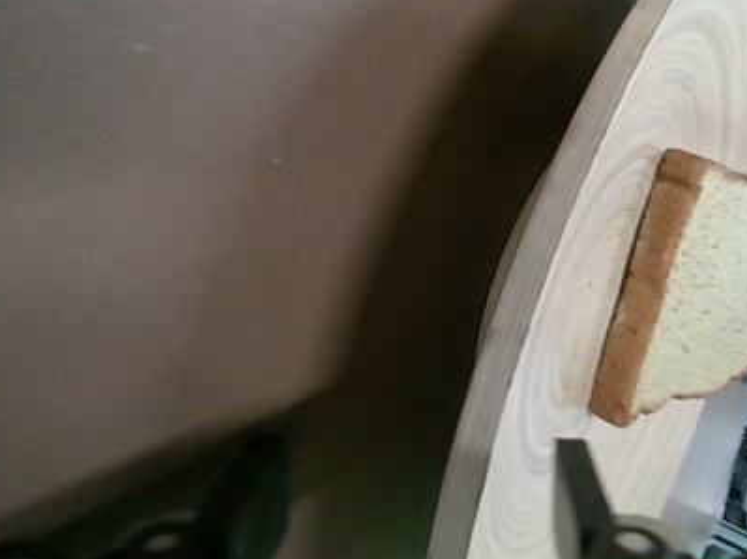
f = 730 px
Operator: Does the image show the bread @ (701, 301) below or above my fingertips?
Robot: Above.
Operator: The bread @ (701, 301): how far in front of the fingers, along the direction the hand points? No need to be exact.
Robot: 0.09 m.
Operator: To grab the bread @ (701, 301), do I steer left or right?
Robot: Right.
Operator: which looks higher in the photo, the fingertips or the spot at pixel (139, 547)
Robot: The fingertips.
